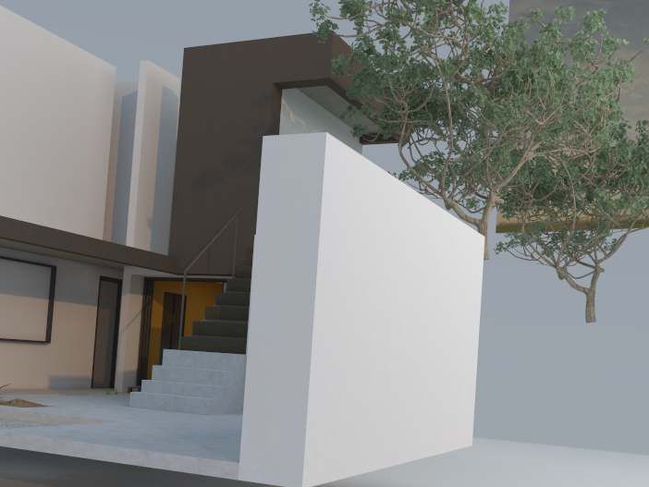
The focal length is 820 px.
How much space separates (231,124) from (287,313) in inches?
330

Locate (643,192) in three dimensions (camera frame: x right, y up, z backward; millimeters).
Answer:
(6647, 1051, -17065)

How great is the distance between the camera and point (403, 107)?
11.6 meters

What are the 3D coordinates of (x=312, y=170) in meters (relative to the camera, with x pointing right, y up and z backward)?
(-0.08, 0.48, -5.52)

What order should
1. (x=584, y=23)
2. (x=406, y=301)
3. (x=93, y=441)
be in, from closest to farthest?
1. (x=93, y=441)
2. (x=406, y=301)
3. (x=584, y=23)

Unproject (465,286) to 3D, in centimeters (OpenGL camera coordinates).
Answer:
(149, -46, -858)

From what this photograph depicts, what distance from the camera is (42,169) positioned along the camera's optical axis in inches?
532

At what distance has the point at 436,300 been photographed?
7.70 metres

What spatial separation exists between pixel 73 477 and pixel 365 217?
4.99m

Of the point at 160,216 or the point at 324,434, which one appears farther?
the point at 160,216

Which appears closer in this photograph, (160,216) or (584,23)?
(584,23)

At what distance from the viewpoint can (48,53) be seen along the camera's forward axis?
45.0 feet

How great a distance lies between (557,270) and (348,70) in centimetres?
726

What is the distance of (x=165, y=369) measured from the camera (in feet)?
33.5

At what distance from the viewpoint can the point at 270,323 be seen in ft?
18.0

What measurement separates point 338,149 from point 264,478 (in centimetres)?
229

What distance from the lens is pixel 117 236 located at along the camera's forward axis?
15.5 m

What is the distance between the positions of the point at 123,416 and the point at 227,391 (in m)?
1.58

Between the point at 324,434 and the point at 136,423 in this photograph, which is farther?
the point at 136,423

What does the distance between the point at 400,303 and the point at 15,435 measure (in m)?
3.26

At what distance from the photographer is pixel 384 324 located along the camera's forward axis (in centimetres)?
648

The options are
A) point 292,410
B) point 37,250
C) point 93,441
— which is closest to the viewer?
point 292,410

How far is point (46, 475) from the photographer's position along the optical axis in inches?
350
